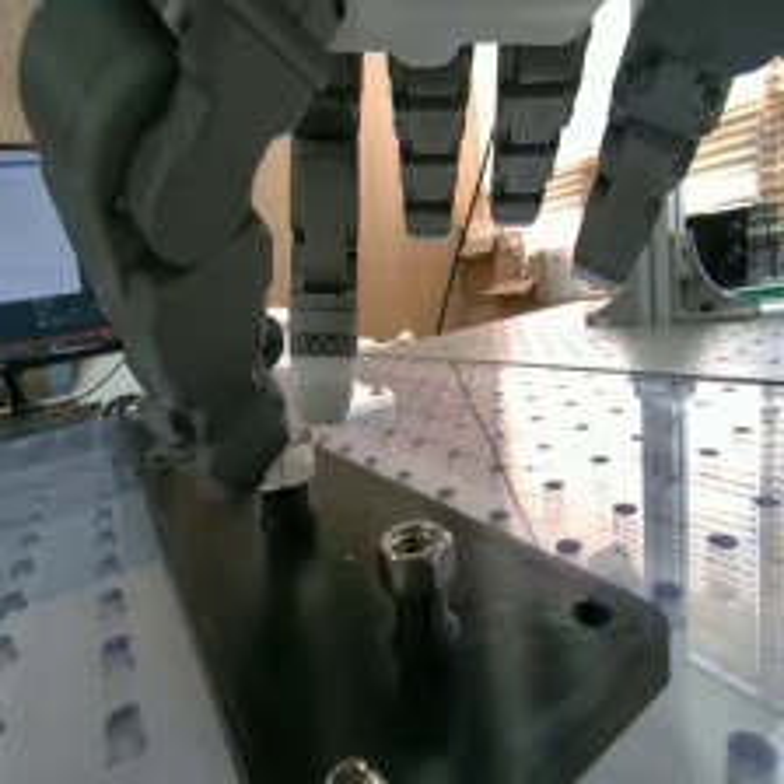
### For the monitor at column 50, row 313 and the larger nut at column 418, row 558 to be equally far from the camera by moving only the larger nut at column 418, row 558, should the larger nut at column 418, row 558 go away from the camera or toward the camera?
away from the camera

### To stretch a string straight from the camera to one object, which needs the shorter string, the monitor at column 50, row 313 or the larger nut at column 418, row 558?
the larger nut

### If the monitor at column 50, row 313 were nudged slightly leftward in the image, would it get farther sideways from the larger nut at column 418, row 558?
yes

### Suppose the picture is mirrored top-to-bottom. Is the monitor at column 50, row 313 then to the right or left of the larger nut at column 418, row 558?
left

